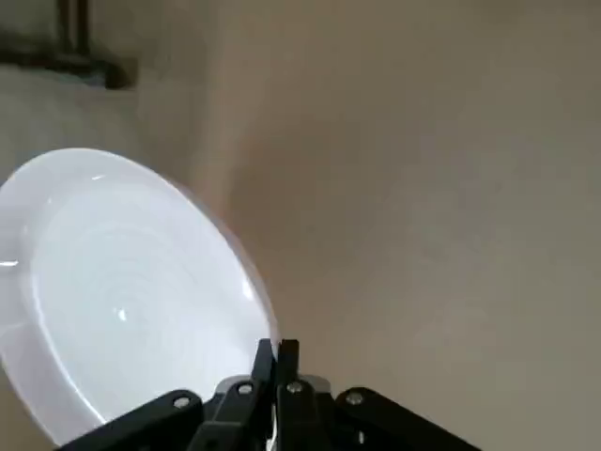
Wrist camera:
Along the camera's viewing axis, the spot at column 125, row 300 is 185 millimeters out.
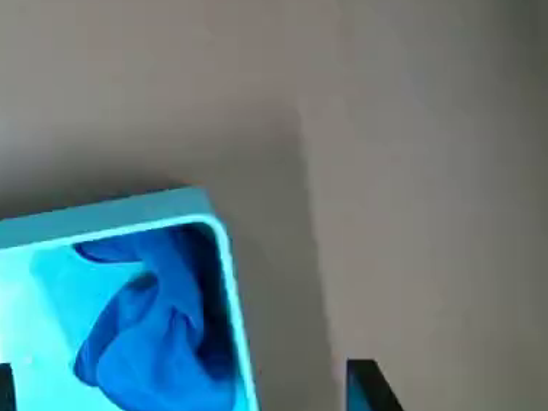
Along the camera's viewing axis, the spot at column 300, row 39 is 371 millimeters out.
